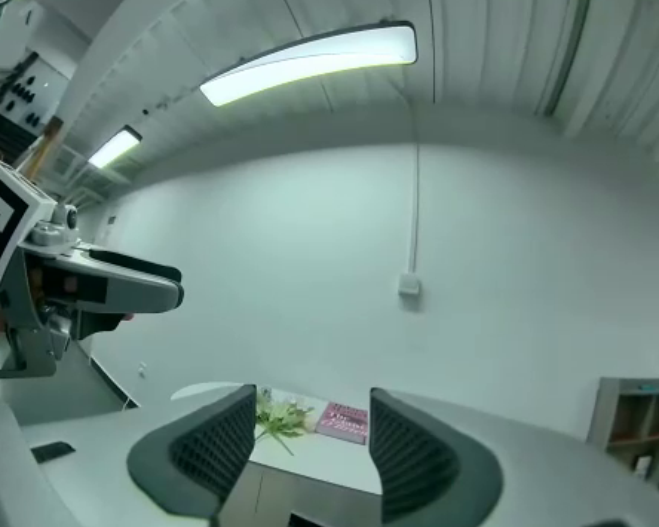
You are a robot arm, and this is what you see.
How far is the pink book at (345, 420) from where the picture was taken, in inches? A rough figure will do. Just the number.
27

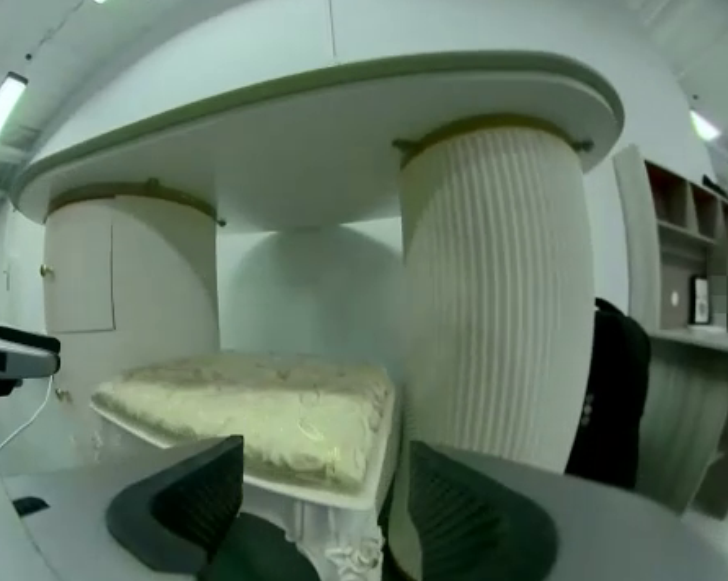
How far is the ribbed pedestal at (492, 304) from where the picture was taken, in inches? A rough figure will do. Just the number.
10

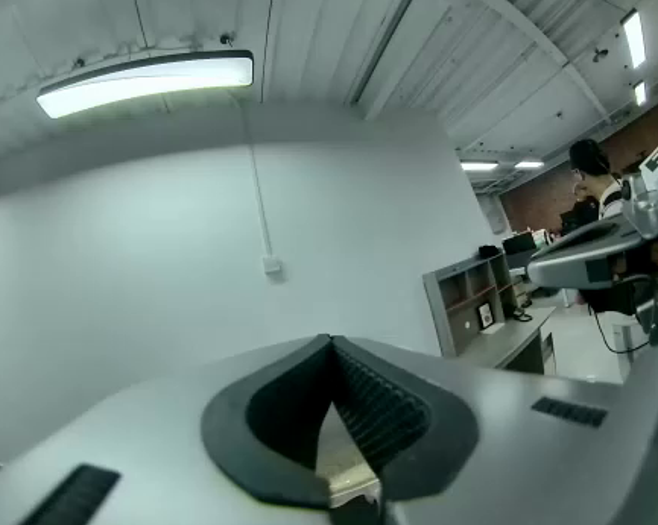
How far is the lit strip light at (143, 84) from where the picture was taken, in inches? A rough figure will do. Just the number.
26

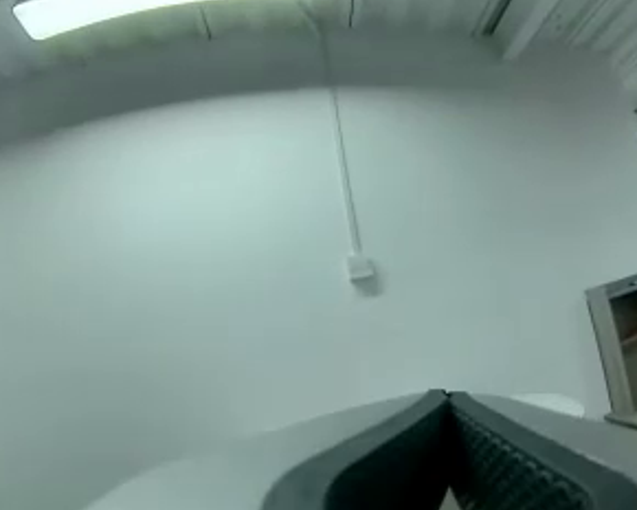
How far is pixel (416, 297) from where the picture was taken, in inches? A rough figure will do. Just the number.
45

